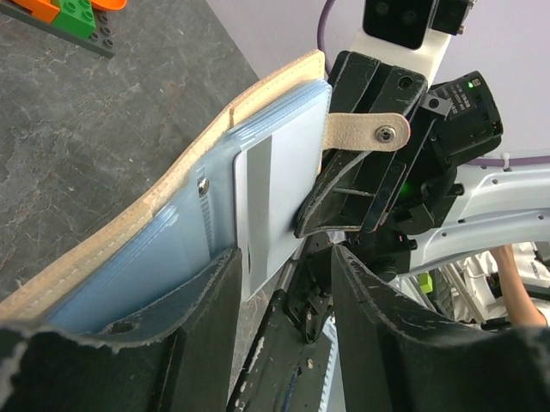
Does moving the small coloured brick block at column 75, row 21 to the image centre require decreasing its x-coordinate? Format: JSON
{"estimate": "no"}
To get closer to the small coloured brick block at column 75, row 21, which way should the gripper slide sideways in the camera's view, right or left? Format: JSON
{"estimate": "left"}
